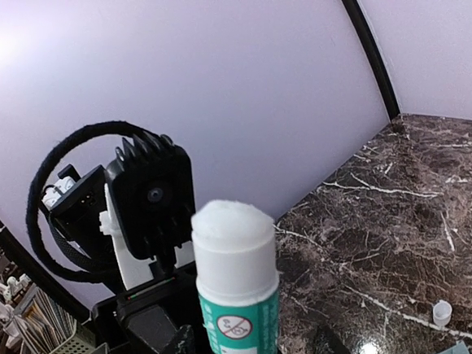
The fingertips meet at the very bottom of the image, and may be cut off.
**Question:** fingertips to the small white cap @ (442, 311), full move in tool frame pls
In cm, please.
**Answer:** Right 22.5 cm, down 14.9 cm, forward 11.5 cm.

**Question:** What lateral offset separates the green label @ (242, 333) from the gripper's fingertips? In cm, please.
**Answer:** Left 0.3 cm.

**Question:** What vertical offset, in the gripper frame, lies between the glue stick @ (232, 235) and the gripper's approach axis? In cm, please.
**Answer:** Up 5.1 cm.

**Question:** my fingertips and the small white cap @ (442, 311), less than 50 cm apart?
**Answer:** Yes.

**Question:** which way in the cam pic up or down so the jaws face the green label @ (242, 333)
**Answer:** Up.

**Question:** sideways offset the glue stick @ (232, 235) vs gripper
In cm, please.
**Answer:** Left 0.5 cm.

